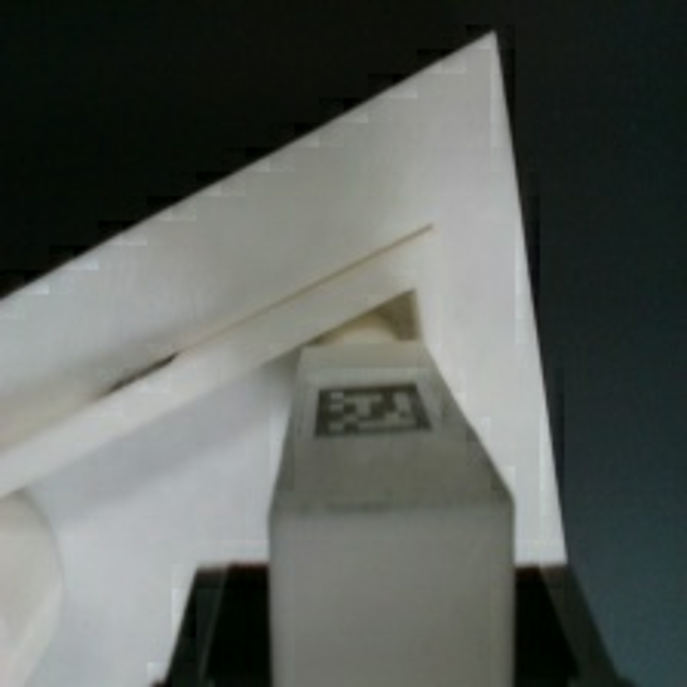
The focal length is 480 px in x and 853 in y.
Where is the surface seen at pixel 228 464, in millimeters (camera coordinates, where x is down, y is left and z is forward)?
(23, 38, 154)

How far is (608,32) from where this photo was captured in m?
0.135

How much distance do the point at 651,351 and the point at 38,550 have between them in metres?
0.187

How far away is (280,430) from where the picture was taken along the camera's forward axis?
0.499 feet

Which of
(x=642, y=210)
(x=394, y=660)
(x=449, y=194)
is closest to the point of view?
(x=394, y=660)

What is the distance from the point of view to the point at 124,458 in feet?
0.513

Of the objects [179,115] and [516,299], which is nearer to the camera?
[516,299]

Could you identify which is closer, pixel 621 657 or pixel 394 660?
pixel 394 660

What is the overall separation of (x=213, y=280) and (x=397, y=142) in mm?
49

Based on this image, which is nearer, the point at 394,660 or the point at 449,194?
the point at 394,660

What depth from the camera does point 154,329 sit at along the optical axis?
0.124 meters

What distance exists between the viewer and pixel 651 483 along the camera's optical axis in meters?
0.148

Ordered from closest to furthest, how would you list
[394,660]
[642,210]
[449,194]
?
[394,660] → [449,194] → [642,210]

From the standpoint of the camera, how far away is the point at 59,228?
151 millimetres

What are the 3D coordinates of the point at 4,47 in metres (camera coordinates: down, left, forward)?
(-0.049, 0.103, 0.145)

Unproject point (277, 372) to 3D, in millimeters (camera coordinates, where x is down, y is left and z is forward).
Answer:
(6, 22, 150)

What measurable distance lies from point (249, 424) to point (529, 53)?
0.103 metres

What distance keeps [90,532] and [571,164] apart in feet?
0.536

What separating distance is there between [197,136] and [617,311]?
0.128 meters

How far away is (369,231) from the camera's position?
11.8cm

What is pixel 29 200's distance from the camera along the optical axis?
0.493 feet

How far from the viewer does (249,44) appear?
0.142 m
